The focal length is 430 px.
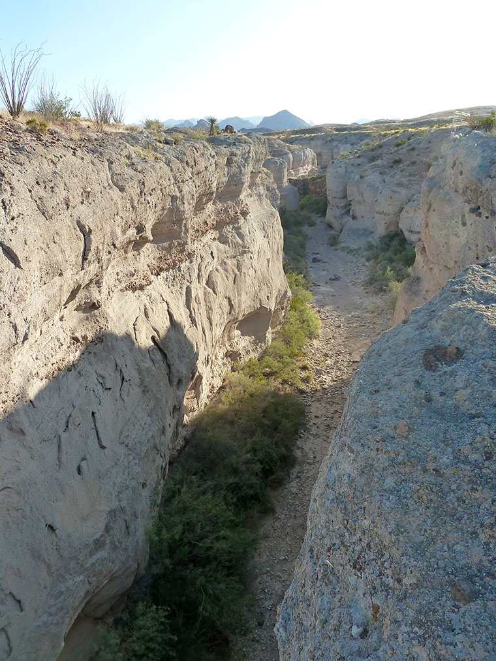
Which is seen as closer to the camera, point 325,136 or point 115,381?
point 115,381

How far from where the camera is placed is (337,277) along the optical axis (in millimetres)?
17844

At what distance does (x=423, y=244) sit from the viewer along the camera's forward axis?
10117 mm

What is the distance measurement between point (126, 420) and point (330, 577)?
339 cm

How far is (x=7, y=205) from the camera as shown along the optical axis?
394 cm

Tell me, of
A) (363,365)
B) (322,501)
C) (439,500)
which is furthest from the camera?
(363,365)

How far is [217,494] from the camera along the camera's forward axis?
21.9 feet

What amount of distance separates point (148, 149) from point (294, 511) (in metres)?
6.45

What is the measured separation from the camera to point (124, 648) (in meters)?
4.65

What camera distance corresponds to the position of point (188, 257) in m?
8.17

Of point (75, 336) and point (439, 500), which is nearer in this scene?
point (439, 500)

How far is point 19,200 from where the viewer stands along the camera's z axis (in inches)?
161

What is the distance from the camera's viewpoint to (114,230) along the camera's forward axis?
545 cm

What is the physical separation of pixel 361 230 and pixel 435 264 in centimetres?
1330

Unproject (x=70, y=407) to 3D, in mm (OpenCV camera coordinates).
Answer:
(-1977, 859, 4770)

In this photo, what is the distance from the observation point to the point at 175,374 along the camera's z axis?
23.3ft

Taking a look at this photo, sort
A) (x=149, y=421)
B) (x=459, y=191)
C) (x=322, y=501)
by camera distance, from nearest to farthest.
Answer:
(x=322, y=501), (x=149, y=421), (x=459, y=191)

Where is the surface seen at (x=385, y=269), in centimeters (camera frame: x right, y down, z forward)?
(526, -232, 1636)

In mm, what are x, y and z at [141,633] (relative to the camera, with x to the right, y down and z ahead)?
(-1183, 3386, 4770)

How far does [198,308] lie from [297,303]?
6256 millimetres

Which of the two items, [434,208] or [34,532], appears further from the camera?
[434,208]

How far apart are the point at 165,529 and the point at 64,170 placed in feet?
15.1

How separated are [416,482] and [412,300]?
7.04 m
